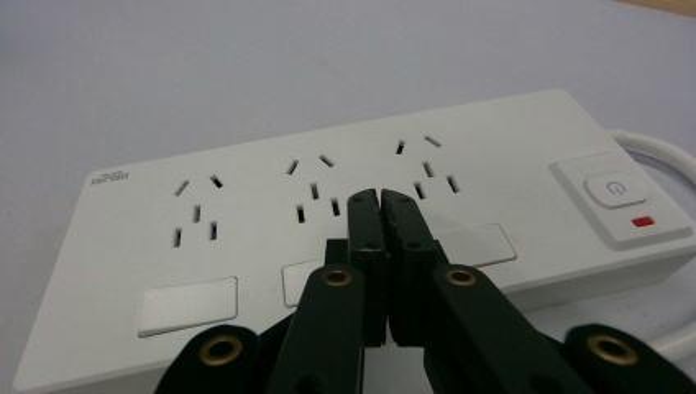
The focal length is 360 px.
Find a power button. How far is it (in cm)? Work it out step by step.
Pixel: (618, 191)
Edges: (588, 190), (647, 190)
Apparent span = 647 - 588 = 59 px
True span: about 1.9 cm
Distance = focal length * true span / apparent span = 360 * 1.9 / 59 = 11.6 cm
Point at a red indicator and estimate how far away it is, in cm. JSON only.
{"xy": [641, 222], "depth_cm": 11.4}
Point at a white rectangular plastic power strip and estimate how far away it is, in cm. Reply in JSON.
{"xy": [201, 227], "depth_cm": 12.5}
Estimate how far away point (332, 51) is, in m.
0.24
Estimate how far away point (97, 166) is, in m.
0.18
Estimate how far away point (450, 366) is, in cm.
6.5
